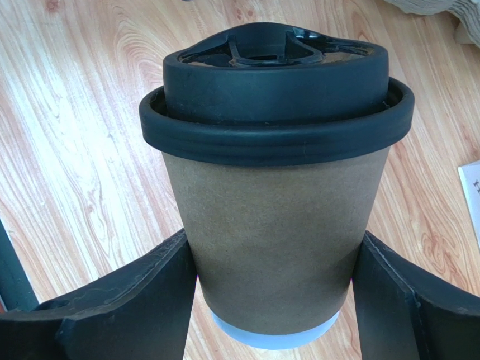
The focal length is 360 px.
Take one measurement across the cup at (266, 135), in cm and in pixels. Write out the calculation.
Real size: about 10.8 cm
Endpoints: (205, 299), (307, 30)
Size in the image = sqrt((307 - 205)^2 + (299 - 30)^2) = 288 px
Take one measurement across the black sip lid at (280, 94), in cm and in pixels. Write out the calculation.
Real size: about 7.9 cm
Endpoints: (148, 94), (412, 94)
Size in the image = 412 - 148 = 264 px
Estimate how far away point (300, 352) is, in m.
0.35
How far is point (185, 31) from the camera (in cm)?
33.4
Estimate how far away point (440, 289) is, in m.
0.09
